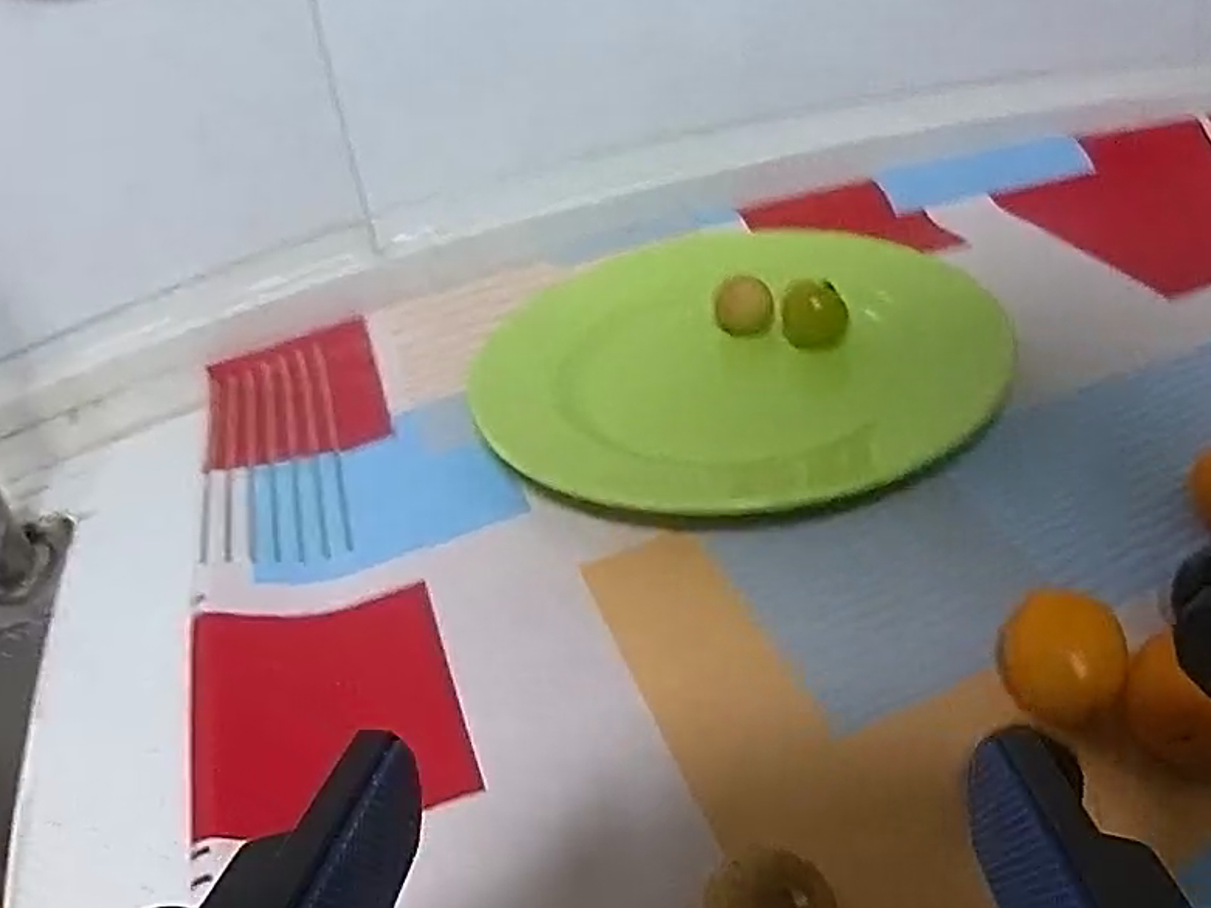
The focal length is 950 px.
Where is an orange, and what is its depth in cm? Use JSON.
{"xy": [1200, 736], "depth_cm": 19.8}
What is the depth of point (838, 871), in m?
0.211
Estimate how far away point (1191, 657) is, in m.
0.126
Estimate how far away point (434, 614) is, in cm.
29.9
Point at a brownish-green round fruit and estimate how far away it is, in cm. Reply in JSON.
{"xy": [769, 905], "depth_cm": 18.3}
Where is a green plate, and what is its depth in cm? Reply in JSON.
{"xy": [614, 394], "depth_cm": 38.2}
